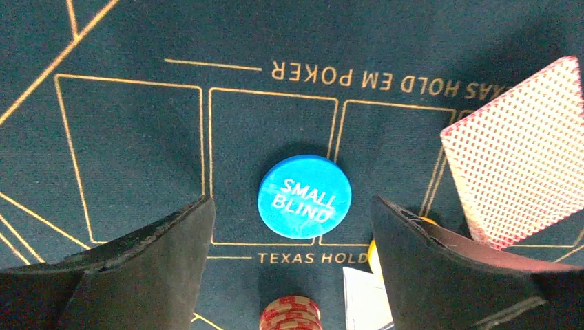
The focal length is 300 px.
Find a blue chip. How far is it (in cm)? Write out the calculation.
Location: (305, 187)
Edge pixels: (258, 196), (351, 196)
Apparent size = 351 − 258 = 93 px
True size ≈ 4.9 cm
Depth = focal length × true size ÷ apparent size = 300 × 4.9 ÷ 93 = 15.8 cm
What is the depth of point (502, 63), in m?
0.143
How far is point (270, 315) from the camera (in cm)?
18.7
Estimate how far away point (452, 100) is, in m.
0.148
